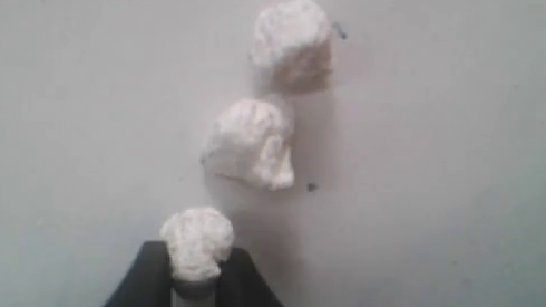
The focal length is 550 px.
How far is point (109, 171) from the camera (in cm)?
12.5
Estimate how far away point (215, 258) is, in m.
0.111
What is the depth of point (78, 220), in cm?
12.7
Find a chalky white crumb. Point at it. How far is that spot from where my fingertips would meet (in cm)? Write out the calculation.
Where the fingertips would meet: pixel (202, 304), depth ≈ 12.0 cm
Chalky white crumb: pixel (198, 234), depth ≈ 11.1 cm
Ahead = object depth − fingertip depth = 11.1 − 12.0 = -0.9 cm
Right of the fingertips ≈ -0.1 cm
Down from the fingertips ≈ -1.6 cm
Straight-line distance = √(ahead² + right² + down²) = √((-0.9)² + (-0.1)² + (-1.6)²) = 1.8 cm
